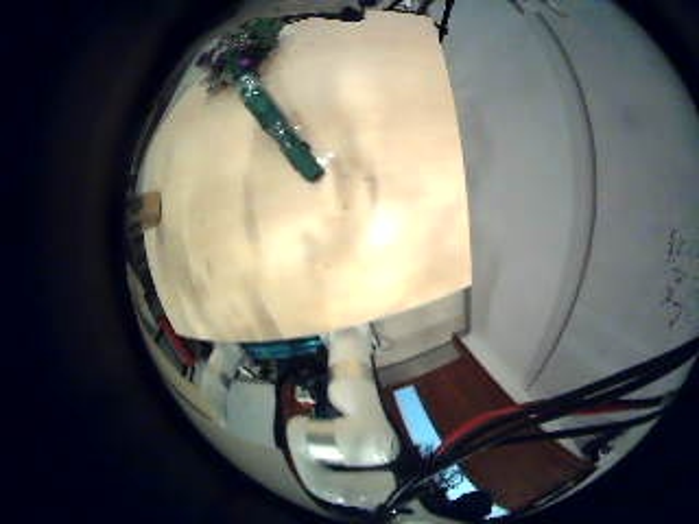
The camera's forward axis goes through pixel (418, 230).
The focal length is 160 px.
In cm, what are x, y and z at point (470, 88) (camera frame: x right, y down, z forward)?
(28.8, -80.4, 71.2)

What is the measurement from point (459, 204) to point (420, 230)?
0.355ft

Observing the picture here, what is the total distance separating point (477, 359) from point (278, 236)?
1.709m

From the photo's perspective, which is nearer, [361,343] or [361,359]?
[361,359]

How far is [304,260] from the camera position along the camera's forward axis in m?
0.264

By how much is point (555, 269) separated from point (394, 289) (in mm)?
683

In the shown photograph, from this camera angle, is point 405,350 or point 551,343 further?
point 405,350

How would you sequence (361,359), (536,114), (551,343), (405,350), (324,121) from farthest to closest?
(405,350)
(551,343)
(536,114)
(361,359)
(324,121)

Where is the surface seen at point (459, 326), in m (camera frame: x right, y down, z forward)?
(0.416, 0.990, 1.520)

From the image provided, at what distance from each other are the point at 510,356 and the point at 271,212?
1540mm

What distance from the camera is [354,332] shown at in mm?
344

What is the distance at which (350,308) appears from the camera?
31.3cm

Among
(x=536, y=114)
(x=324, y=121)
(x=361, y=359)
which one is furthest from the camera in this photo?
(x=536, y=114)

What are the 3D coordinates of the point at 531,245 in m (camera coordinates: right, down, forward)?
(0.529, 0.070, 0.677)

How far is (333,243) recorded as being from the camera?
0.914 feet

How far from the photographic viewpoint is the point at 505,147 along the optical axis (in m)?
0.670

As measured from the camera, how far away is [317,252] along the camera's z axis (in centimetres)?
27.1

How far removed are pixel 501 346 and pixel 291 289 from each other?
4.612 feet

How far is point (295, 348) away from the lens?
1.079 ft

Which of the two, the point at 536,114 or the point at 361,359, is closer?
the point at 361,359

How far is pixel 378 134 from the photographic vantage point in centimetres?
26.9

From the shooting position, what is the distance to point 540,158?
52.9 cm

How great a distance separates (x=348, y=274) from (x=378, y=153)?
235mm
